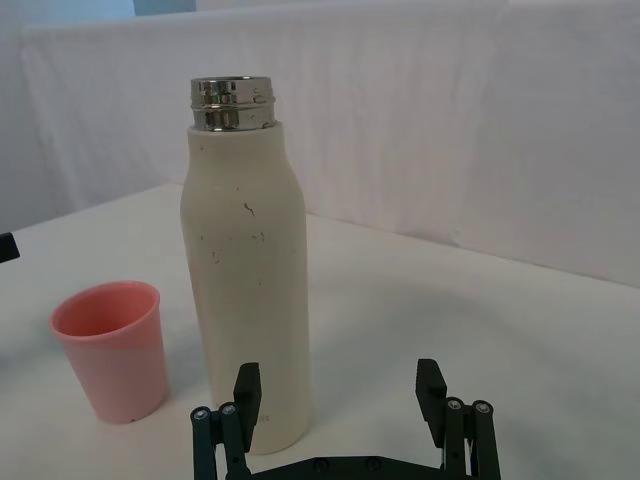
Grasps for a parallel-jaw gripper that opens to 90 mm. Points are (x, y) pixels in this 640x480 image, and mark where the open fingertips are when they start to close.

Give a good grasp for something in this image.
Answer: [[42, 362], [177, 315]]

